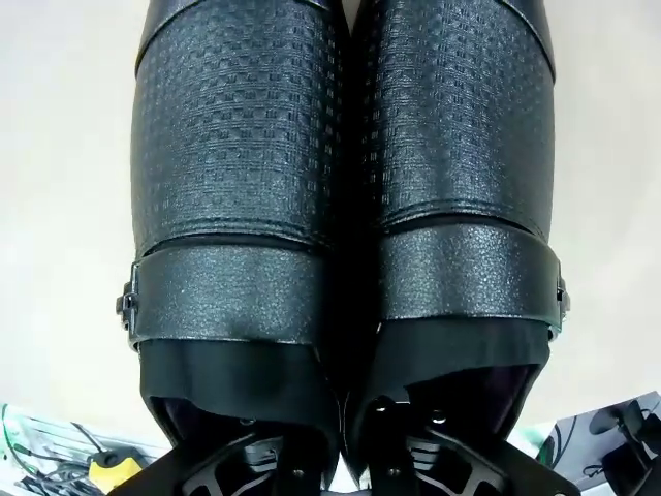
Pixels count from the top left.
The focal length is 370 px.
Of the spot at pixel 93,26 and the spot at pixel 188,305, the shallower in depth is the spot at pixel 188,305.
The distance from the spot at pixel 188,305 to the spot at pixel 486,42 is 10.8 centimeters.
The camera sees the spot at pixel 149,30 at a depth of 9.5 centimeters.
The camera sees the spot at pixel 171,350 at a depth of 8.4 centimeters.
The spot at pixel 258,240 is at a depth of 8.8 centimeters.
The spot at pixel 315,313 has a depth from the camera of 9.1 centimeters.
